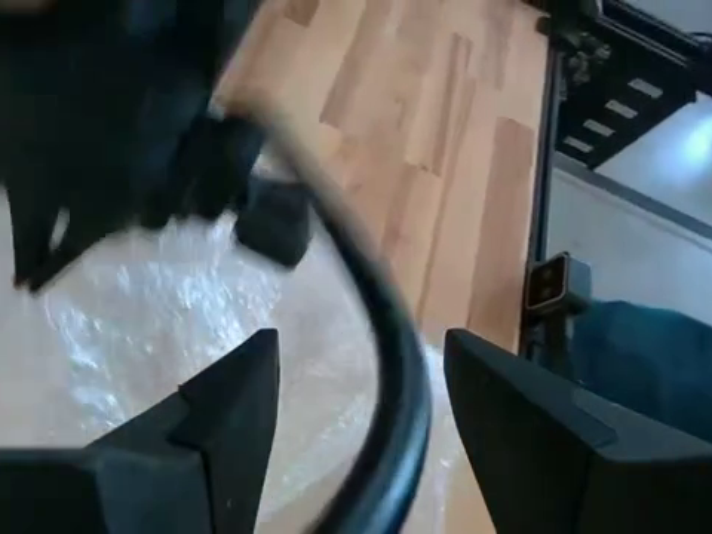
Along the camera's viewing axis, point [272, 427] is 0.095 m out.
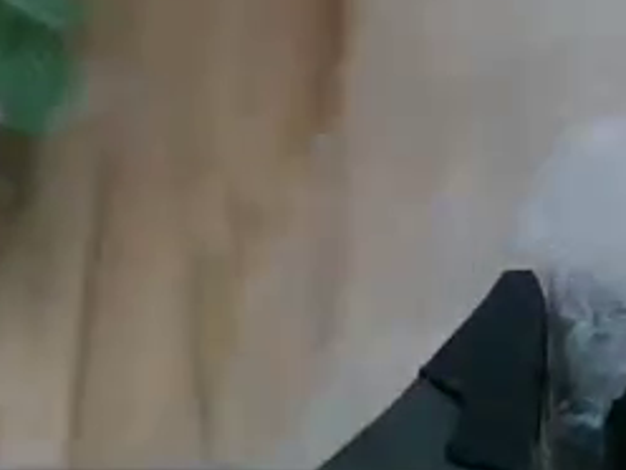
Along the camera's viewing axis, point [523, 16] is 0.337 m out.
